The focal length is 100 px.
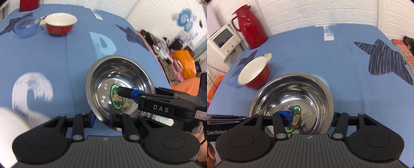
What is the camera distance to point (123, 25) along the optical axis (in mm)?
537

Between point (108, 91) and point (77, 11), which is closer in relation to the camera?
point (108, 91)

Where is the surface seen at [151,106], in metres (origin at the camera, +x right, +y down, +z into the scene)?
(0.061, 0.028, 0.120)

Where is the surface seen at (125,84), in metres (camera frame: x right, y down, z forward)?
(0.040, -0.003, 0.208)

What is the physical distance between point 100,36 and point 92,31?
4.5cm

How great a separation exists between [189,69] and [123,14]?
3.177ft

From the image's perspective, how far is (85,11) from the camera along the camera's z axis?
0.444m

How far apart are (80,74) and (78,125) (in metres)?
0.172

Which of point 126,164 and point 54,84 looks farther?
point 54,84

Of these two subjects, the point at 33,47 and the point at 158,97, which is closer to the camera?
the point at 158,97

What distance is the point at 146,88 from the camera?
196 millimetres

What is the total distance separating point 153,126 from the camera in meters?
0.079

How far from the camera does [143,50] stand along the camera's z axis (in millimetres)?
454

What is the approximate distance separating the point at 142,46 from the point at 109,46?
240 mm

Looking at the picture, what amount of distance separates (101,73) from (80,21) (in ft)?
1.120

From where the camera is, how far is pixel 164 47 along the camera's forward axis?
0.831m

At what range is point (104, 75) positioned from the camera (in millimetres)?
188

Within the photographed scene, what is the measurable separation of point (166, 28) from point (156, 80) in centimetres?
92.9

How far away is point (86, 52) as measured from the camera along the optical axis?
0.275 metres

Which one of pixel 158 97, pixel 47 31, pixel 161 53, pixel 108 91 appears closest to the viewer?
pixel 158 97

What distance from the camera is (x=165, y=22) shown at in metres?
0.746

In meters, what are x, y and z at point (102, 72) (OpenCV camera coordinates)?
(-0.008, -0.024, 0.178)

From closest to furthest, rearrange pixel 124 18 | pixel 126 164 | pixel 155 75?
pixel 126 164 < pixel 155 75 < pixel 124 18
